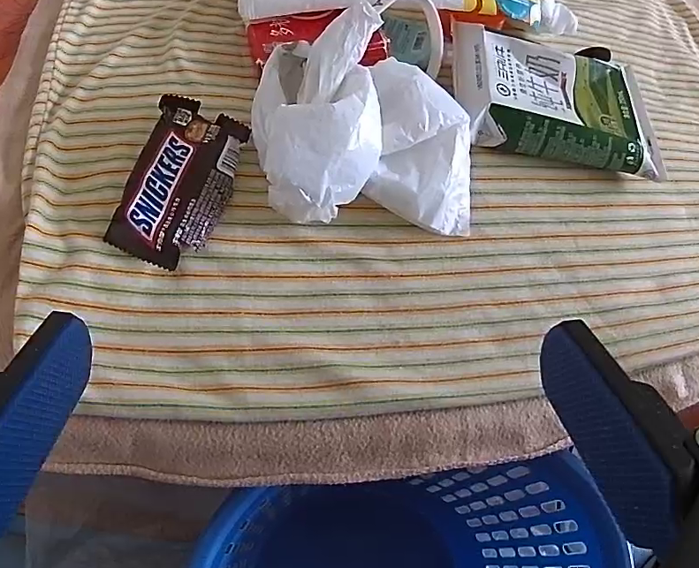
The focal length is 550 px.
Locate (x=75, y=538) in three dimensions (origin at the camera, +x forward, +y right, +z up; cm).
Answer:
(44.9, -25.7, -26.7)

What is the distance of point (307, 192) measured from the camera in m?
0.236

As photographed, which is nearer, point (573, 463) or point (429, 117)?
point (429, 117)

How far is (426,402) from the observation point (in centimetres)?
23.8

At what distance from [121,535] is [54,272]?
353mm

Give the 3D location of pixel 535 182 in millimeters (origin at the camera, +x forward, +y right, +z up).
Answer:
(300, 108, 55)

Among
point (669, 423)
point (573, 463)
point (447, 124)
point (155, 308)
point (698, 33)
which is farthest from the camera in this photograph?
point (698, 33)

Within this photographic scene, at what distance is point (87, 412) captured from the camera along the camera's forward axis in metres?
0.212

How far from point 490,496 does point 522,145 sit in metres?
0.264

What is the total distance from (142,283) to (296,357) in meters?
0.079

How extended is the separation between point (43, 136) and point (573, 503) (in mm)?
378

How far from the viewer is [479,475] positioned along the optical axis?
0.384 metres

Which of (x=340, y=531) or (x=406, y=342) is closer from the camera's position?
(x=406, y=342)

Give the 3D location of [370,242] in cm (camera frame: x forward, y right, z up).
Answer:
(27.1, 1.1, 2.1)

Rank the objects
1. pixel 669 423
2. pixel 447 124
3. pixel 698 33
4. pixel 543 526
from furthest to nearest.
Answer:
1. pixel 698 33
2. pixel 543 526
3. pixel 447 124
4. pixel 669 423

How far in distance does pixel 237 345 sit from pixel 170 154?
99 mm

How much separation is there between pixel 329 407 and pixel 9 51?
318 millimetres

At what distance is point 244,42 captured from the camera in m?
0.313

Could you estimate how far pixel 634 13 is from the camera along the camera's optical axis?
1.337 ft

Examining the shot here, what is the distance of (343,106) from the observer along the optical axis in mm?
232

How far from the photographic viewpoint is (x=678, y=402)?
0.836 feet

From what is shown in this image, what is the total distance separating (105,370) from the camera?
0.220 meters

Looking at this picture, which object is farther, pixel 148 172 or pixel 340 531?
pixel 340 531
